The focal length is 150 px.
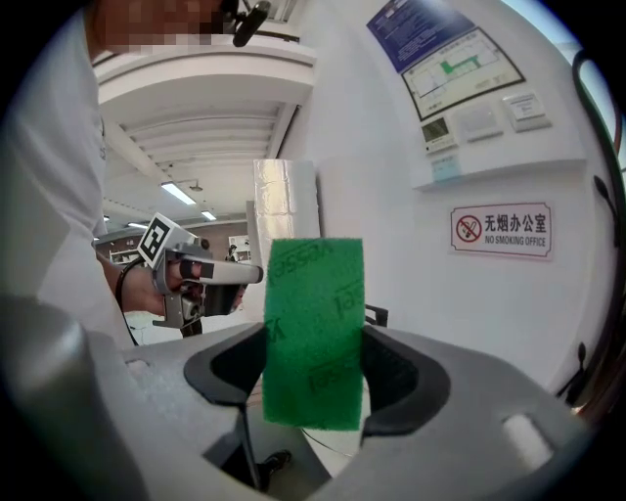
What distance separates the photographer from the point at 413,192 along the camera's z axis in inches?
15.64

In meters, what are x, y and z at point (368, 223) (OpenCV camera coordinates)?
(0.223, -0.111, 0.594)

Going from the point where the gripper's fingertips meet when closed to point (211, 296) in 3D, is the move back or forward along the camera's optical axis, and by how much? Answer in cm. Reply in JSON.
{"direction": "forward", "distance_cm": 8.8}

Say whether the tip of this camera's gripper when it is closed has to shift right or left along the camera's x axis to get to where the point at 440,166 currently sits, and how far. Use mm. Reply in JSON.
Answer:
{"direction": "right", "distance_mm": 317}

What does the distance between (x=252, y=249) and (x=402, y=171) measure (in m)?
1.16

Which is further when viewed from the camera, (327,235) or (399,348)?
(327,235)

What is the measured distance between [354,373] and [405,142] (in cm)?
54.2

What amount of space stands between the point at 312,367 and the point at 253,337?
0.05m

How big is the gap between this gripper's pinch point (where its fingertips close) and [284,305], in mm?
20

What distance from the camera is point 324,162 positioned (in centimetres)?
83.6

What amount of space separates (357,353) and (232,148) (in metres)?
2.60

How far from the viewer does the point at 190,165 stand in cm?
181.1

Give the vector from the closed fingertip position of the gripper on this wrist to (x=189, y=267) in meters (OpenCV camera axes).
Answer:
(-0.161, -0.030, 0.055)

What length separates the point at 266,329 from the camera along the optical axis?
104 mm

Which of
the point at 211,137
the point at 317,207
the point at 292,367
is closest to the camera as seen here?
the point at 292,367

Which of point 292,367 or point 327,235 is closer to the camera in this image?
point 292,367

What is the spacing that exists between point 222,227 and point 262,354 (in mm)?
5717

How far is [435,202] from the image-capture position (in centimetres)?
33.8

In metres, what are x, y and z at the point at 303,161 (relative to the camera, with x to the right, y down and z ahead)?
(-0.071, -0.556, 0.849)

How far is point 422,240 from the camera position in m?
0.39

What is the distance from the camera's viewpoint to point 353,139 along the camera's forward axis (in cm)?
58.0

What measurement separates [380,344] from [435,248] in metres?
0.42

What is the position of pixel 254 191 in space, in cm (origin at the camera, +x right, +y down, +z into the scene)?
(-32.9, -32.2, 74.6)

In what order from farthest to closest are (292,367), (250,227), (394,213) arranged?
(250,227) → (394,213) → (292,367)

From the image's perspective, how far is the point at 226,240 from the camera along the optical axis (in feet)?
15.74

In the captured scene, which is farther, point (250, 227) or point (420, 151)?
point (250, 227)

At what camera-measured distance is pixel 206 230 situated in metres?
4.53
